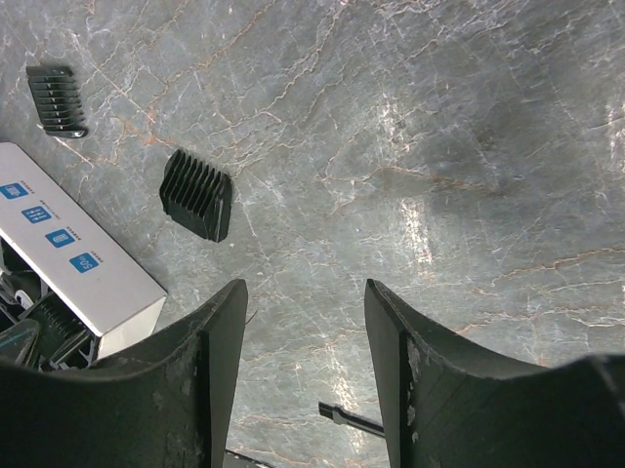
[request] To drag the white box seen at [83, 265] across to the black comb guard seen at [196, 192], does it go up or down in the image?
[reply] up
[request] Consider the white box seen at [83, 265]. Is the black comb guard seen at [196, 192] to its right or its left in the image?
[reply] right
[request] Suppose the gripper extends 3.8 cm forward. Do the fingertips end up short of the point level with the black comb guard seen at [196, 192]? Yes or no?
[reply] Yes.
